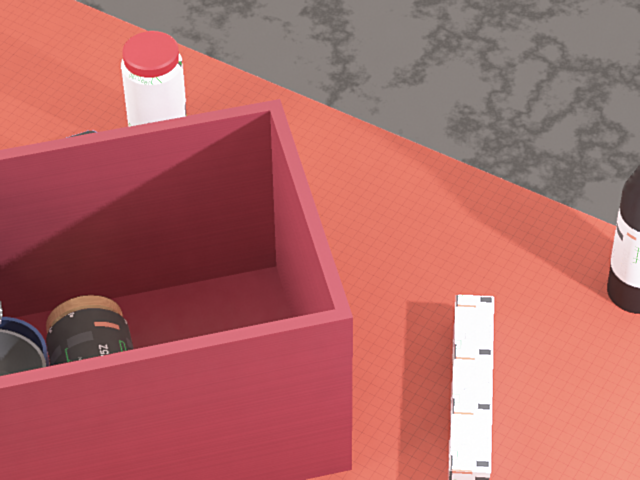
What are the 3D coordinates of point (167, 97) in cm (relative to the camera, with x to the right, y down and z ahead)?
(-15.2, -14.2, 193.1)

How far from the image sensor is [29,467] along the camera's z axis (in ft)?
5.32

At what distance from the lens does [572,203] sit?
10.563 ft

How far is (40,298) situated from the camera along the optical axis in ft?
6.06

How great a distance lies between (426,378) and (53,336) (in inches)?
13.71

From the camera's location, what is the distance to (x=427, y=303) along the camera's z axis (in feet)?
6.13

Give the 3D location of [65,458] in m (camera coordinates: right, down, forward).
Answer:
(-0.214, 0.183, 1.624)

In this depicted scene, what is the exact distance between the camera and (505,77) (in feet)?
11.21

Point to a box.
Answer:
[471,389]

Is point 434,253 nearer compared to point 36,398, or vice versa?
point 36,398

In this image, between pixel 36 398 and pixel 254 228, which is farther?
pixel 254 228

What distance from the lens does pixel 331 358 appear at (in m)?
1.61

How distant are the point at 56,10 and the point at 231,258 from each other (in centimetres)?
44.0

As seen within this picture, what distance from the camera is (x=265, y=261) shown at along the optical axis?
1.89 meters

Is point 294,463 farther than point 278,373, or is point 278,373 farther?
point 294,463

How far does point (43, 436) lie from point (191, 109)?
549mm

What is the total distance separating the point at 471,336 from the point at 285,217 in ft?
0.67

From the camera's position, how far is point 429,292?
1878 millimetres
